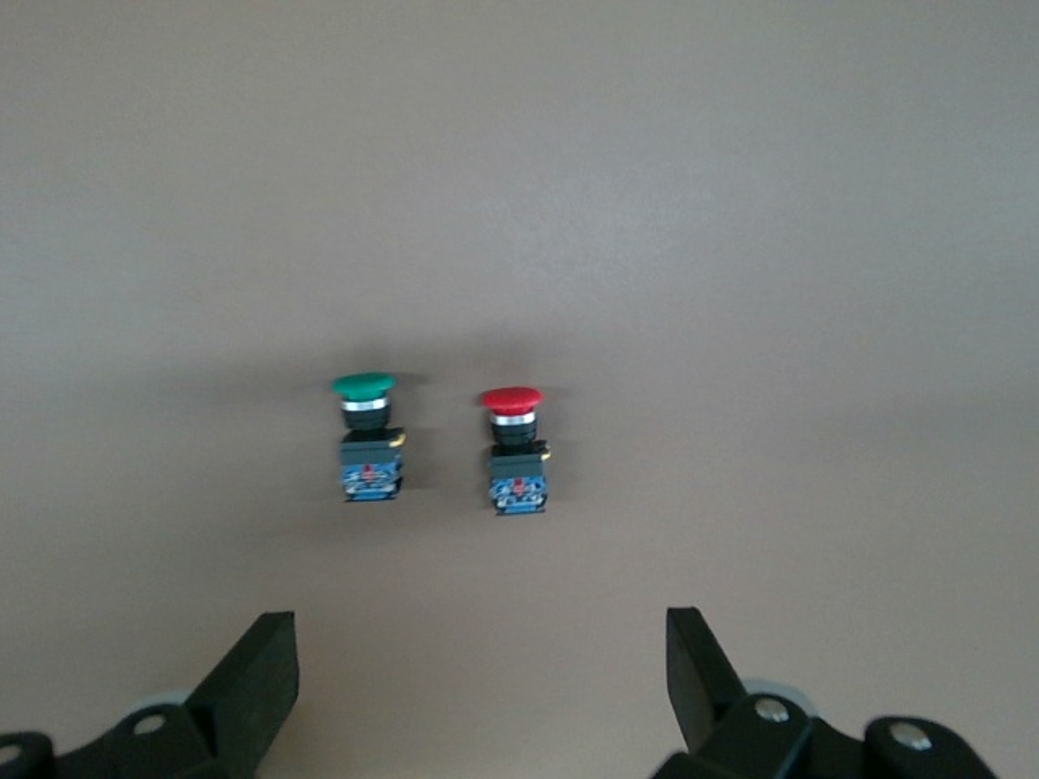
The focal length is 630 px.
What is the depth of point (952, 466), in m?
0.437
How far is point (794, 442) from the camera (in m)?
0.431
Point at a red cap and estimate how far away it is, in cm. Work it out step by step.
Position in the image: (510, 401)
Edges: (484, 404), (542, 398)
Apparent span = √((542 − 484)² + (404 − 398)²) = 58 px
Actual span ≈ 3.7 cm
Distance from the camera = focal length × actual span / apparent span = 630 × 3.7 / 58 = 40.2 cm
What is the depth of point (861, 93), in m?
0.393
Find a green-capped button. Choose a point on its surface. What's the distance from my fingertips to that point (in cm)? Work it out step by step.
Where the fingertips would meet: at (481, 620), depth ≈ 16.4 cm
Green-capped button: at (359, 388), depth ≈ 38.9 cm
Forward = object depth − fingertip depth = 38.9 − 16.4 = 22.5 cm
Right of the fingertips ≈ -9.0 cm
Down from the fingertips ≈ -6.2 cm
Total distance = √(forward² + right² + down²) = √(22.5² + (-9.0)² + (-6.2)²) = 25.0 cm
